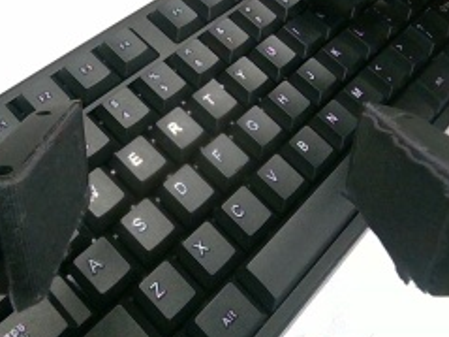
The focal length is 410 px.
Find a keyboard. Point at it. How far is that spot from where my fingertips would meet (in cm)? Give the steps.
Where the fingertips would meet: at (209, 149), depth ≈ 10.8 cm
Keyboard: at (222, 83), depth ≈ 16.4 cm
Ahead = object depth − fingertip depth = 16.4 − 10.8 = 5.6 cm
Right of the fingertips ≈ 0.8 cm
Down from the fingertips ≈ -2.9 cm
Straight-line distance = √(ahead² + right² + down²) = √(5.6² + 0.8² + (-2.9)²) = 6.4 cm
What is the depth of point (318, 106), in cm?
16.7
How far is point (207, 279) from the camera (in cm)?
13.0
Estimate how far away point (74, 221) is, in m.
0.102
